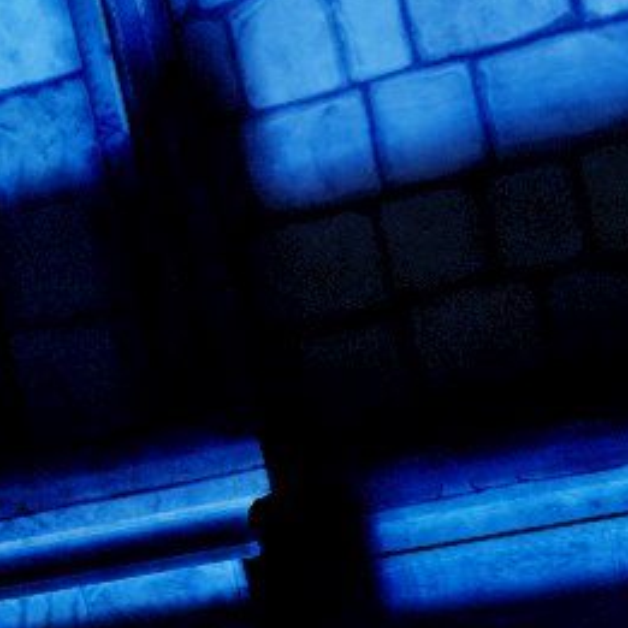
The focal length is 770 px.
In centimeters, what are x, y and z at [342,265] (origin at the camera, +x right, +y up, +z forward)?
(7, 15, 244)

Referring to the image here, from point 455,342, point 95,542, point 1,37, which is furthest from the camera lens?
point 455,342

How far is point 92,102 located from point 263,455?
3.43ft

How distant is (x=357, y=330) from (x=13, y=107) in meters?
1.21

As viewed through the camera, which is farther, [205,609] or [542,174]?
[542,174]

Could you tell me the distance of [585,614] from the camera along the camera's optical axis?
230 centimetres

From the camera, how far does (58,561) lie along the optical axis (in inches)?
71.6

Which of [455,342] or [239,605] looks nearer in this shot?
[239,605]

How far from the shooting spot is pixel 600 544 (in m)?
2.29

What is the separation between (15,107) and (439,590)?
1.82 meters

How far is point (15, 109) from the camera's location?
6.65ft

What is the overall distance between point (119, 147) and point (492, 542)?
147 centimetres

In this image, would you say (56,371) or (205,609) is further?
(56,371)

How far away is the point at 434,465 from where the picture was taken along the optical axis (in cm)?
212

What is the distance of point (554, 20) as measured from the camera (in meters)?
2.42

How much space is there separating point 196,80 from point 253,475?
130 cm

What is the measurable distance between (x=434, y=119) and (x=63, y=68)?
43.7 inches

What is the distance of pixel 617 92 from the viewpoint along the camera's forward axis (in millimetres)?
2437

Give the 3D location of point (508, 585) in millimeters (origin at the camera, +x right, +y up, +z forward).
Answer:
(529, -773, 2291)

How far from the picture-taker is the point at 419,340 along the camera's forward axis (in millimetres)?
2447

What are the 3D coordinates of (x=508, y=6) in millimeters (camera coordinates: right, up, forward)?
(548, 908, 2420)

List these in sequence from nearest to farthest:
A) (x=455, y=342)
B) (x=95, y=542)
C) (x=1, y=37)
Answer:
(x=95, y=542), (x=1, y=37), (x=455, y=342)

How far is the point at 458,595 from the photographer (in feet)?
7.51
